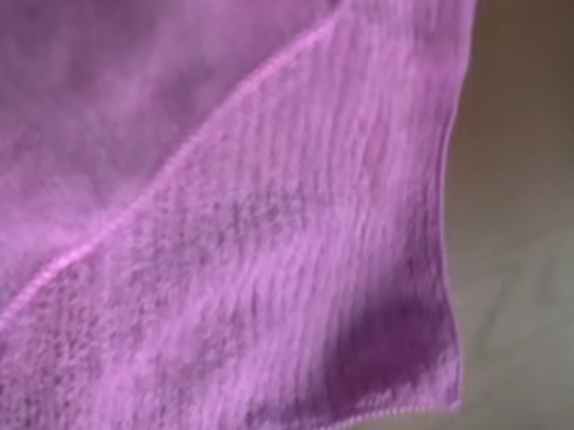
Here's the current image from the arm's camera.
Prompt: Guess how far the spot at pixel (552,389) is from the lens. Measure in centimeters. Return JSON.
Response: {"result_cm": 50.8}

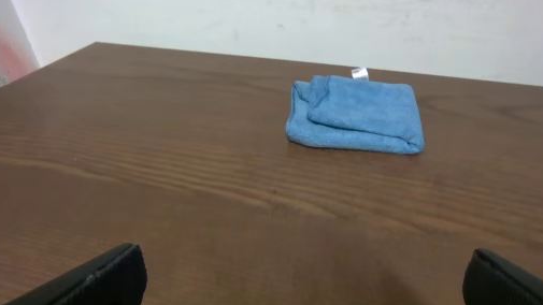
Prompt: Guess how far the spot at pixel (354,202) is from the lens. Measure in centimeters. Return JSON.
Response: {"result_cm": 33.2}

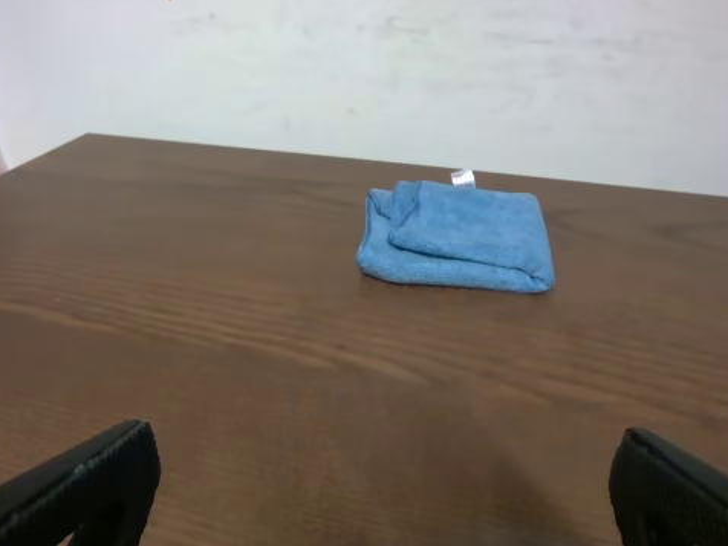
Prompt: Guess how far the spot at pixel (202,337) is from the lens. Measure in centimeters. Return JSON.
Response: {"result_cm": 35.7}

